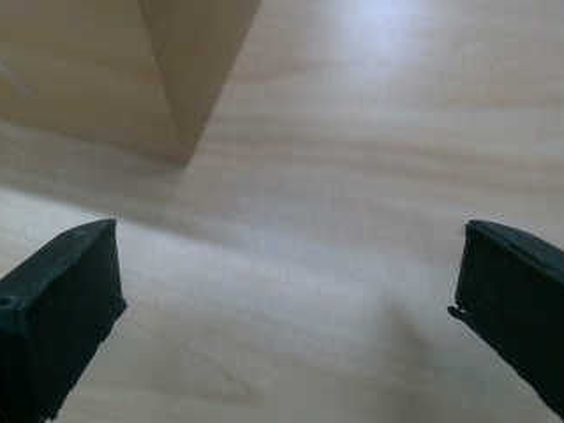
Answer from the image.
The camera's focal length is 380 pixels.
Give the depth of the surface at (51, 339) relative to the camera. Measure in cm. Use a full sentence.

In camera coordinates, the surface at (51, 339) has a depth of 6.1 centimeters.

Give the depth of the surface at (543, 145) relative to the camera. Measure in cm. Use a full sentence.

In camera coordinates, the surface at (543, 145) has a depth of 14.7 centimeters.

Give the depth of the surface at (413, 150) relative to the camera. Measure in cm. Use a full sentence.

In camera coordinates, the surface at (413, 150) has a depth of 14.4 centimeters.

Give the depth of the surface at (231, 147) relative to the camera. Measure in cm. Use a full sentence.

In camera coordinates, the surface at (231, 147) has a depth of 14.1 centimeters.

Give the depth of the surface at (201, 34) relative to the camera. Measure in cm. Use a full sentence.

In camera coordinates, the surface at (201, 34) has a depth of 12.4 centimeters.

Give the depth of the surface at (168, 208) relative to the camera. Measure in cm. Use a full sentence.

In camera coordinates, the surface at (168, 208) has a depth of 12.9 centimeters.

